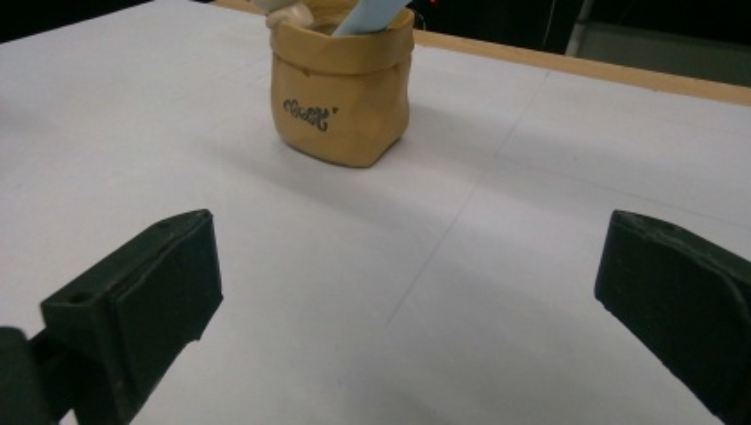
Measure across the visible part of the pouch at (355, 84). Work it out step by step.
Physical size ~ 7.6 cm
Endpoints: (271, 84), (406, 84)
Size in pixels = 406 - 271 = 135 px
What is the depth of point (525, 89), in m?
0.304
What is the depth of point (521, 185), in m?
0.214
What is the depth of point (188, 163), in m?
0.235
